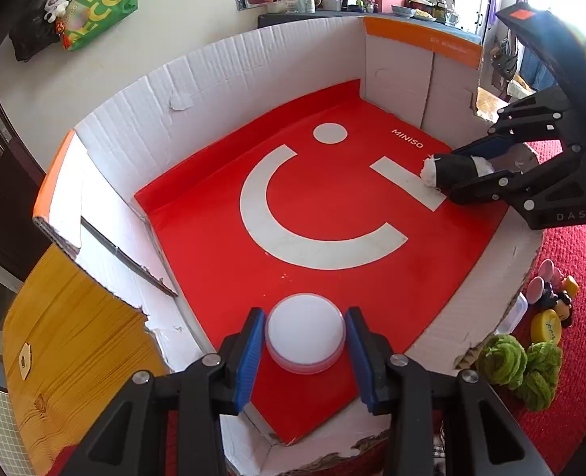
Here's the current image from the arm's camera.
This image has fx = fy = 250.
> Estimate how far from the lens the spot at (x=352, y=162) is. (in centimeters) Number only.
16.8
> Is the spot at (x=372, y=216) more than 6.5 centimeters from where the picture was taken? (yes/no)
Yes.
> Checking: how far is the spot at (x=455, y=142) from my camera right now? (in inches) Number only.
6.4
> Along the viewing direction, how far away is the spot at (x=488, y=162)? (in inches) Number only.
4.9
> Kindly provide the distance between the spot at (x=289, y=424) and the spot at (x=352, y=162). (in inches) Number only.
6.5
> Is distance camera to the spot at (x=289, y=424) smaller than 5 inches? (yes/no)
Yes.
